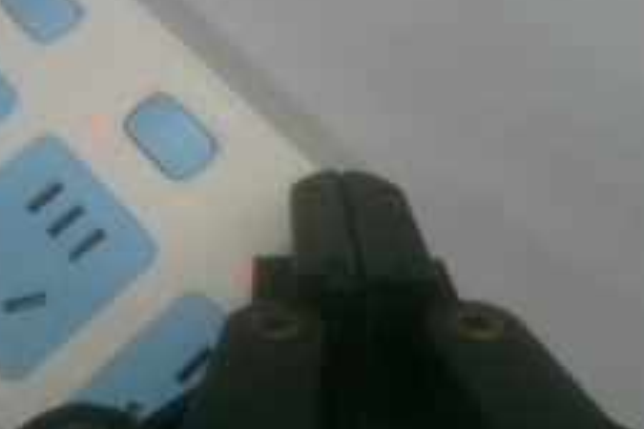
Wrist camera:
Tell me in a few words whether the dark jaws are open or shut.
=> Shut, tips together
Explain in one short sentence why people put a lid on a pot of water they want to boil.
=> A lid traps heat and steam, so the water boils faster.
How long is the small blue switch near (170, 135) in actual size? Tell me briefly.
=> Somewhere around 1.8 centimetres.
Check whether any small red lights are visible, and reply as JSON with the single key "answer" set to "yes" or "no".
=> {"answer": "yes"}
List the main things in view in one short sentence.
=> A white power strip with blue sockets and buttons lies on a plain grey surface, with a black gripper in front.
